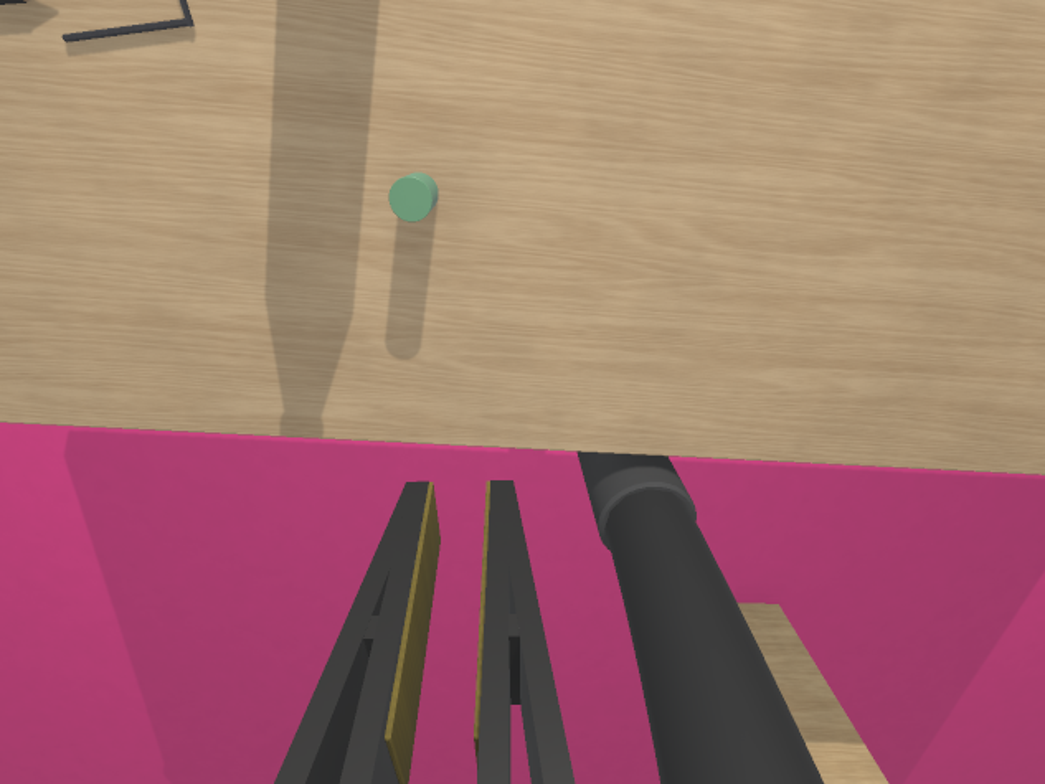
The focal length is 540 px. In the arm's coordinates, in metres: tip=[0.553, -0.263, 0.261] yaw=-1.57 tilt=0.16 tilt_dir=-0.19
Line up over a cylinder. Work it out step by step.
Cylinder: at (413, 197)
Where the gripper would land: (484, 235)
Gap right in the picture: about -0.042 m
Gap up in the picture: about 0.031 m
Picture right, in the arm's axes = (cos(yaw), sin(yaw)) = (cos(-1.57), sin(-1.57)) = (0.001, -1.000)
Picture up, in the arm's axes = (-sin(yaw), cos(yaw)) = (1.000, 0.001)
Move = gap right * picture right + gap up * picture up = -0.042 * (0.001, -1.000) + 0.031 * (1.000, 0.001) = (0.031, 0.042) m
New position = tip + move = (0.553, -0.263) + (0.031, 0.042) = (0.584, -0.221) m
Length of the move = sqrt(0.031^2 + 0.042^2) = 0.052 m
Lined up before the move (within 0.02 m)? 0.052 >= 0.02, so no
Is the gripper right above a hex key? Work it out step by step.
Hex key: at (134, 27)
Where the gripper would land: (484, 235)
Gap right in the picture: about -0.206 m
Gap up in the picture: about 0.126 m
Picture right, in the arm's axes = (cos(yaw), sin(yaw)) = (cos(-1.57), sin(-1.57)) = (0.001, -1.000)
Picture up, in the arm's axes = (-sin(yaw), cos(yaw)) = (1.000, 0.001)
Move = gap right * picture right + gap up * picture up = -0.206 * (0.001, -1.000) + 0.126 * (1.000, 0.001) = (0.126, 0.206) m
New position = tip + move = (0.553, -0.263) + (0.126, 0.206) = (0.679, -0.057) m
Length of the move = sqrt(0.126^2 + 0.206^2) = 0.241 m
Lined up (within 0.02 m)? 0.241 >= 0.02, so no
